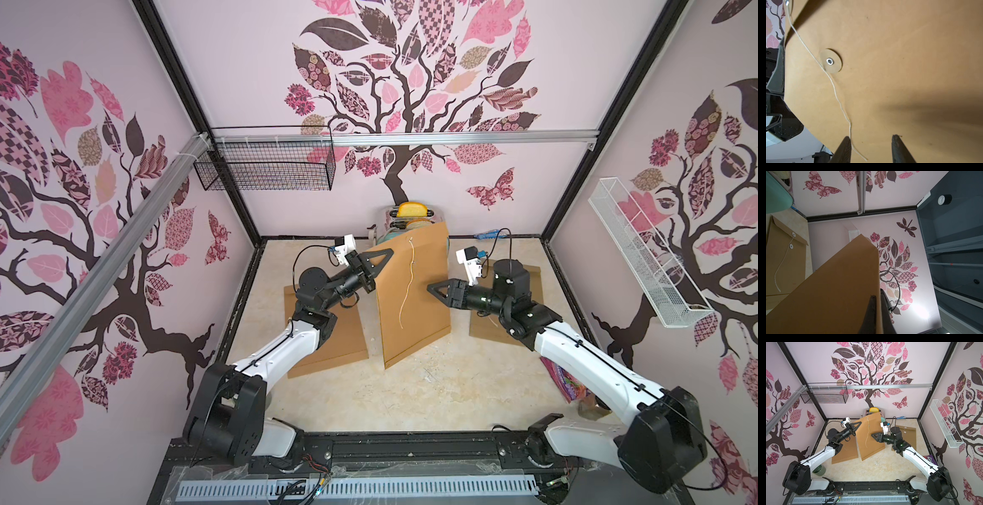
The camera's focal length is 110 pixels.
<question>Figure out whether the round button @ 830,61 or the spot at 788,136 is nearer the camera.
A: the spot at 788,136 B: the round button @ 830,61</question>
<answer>B</answer>
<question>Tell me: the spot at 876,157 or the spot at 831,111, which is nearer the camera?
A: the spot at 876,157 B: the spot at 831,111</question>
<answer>B</answer>
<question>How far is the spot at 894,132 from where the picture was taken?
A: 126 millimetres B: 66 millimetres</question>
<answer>A</answer>
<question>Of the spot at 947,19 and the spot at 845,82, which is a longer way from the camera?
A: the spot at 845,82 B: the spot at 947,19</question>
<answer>A</answer>
